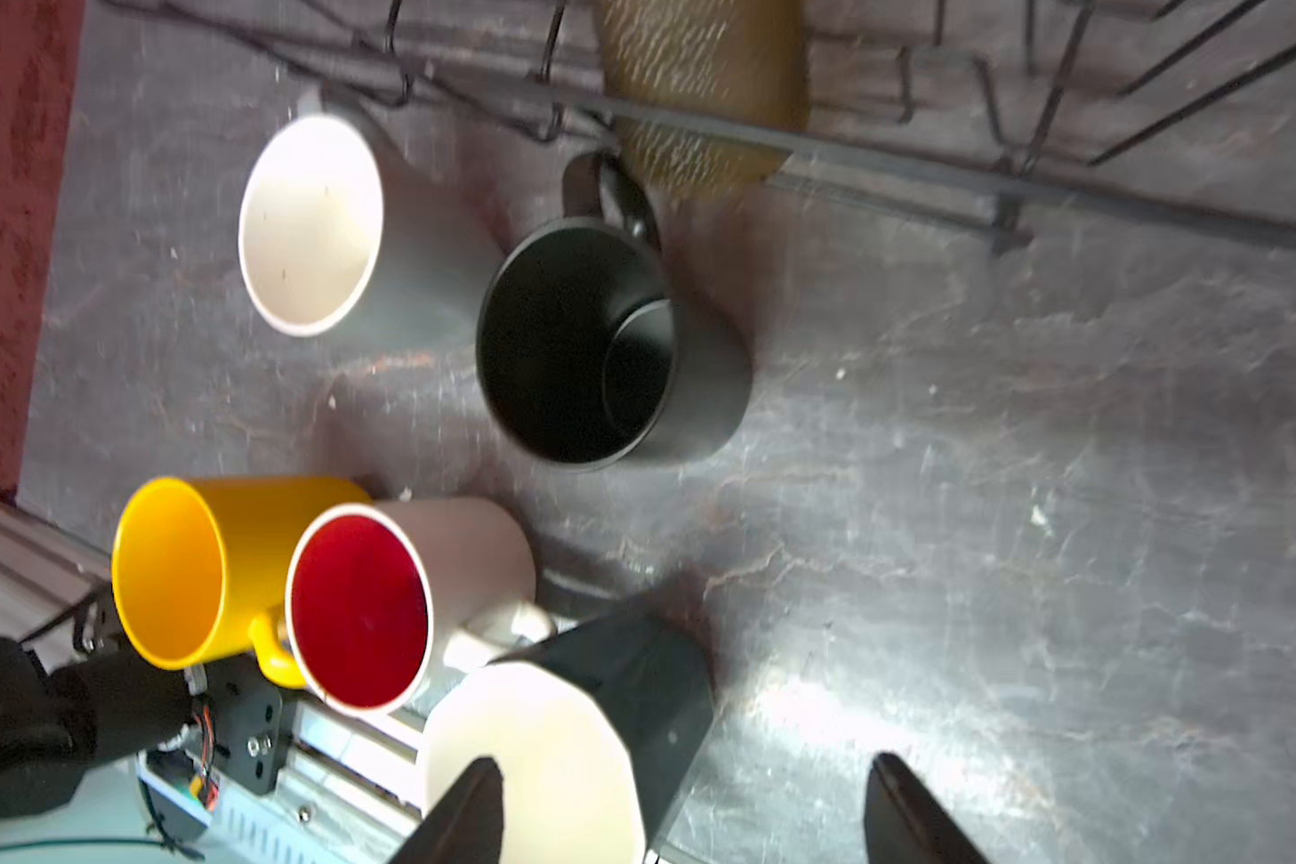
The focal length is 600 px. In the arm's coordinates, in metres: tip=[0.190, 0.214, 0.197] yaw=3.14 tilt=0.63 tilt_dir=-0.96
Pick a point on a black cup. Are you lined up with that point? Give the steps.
Black cup: at (612, 363)
Where the gripper would land, going straight down: (833, 588)
Offset right in the picture ≈ -0.102 m
Offset up in the picture ≈ 0.099 m
Picture right, in the arm's axes = (cos(yaw), sin(yaw)) = (cos(3.14), sin(3.14)) = (-1.000, 0.002)
Picture up, in the arm's axes = (-sin(yaw), cos(yaw)) = (-0.002, -1.000)
Move = offset right × picture right + offset up × picture up = -0.102 × (-1.000, 0.002) + 0.099 × (-0.002, -1.000) = (0.102, -0.099) m
New position = tip + move = (0.190, 0.214) + (0.102, -0.099) = (0.292, 0.115) m
Length of the move = √(0.102² + (-0.099)²) = 0.142 m
Lined up (within 0.02 m)? 0.142 ≥ 0.02, so no
